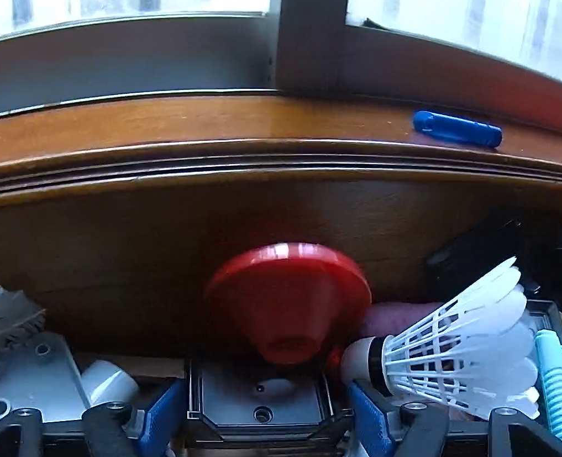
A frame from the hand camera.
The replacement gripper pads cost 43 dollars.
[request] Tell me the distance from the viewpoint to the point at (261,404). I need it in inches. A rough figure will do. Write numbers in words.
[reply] six inches
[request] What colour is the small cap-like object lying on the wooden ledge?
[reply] It is blue.
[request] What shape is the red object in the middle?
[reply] Cone-like, with a wide round top
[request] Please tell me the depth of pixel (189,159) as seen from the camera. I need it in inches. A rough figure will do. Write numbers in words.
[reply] six inches
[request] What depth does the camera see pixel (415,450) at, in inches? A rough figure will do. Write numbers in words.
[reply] three inches
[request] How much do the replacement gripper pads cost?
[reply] They cost 43 dollars.
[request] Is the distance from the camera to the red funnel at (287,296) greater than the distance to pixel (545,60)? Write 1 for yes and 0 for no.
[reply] 0
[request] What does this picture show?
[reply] A gripper is held over a cluttered spot beside a wooden window ledge, with a shuttlecock and various other small items in view.
